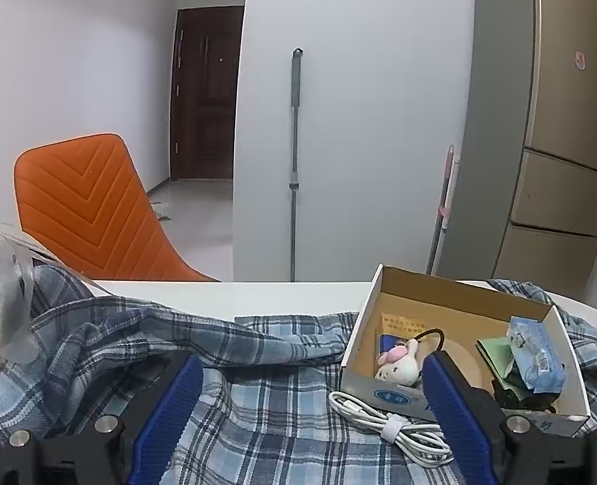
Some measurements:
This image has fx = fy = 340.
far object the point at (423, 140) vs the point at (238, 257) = point at (238, 257)
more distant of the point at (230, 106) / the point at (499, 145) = point at (230, 106)
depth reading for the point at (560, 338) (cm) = 29.0
